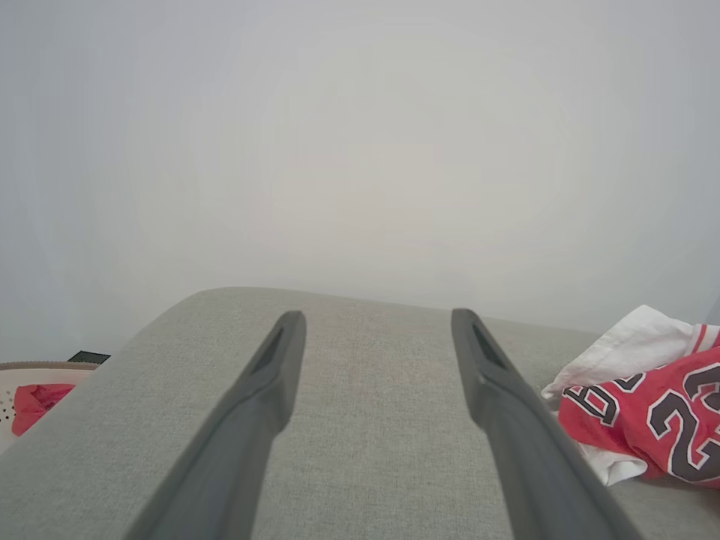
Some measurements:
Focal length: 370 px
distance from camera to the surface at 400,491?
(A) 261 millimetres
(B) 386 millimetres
(A) 261 millimetres
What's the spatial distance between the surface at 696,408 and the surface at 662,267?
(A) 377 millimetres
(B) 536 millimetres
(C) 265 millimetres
(B) 536 millimetres
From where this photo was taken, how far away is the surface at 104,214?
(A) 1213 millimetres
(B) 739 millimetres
(B) 739 millimetres
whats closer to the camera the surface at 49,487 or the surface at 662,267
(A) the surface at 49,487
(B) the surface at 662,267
(A) the surface at 49,487
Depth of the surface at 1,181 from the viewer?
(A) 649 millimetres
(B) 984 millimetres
(A) 649 millimetres
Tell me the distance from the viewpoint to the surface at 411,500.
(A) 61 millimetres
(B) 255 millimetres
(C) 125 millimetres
(B) 255 millimetres
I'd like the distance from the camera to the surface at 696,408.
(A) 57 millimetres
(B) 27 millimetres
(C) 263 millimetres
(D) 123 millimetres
(C) 263 millimetres
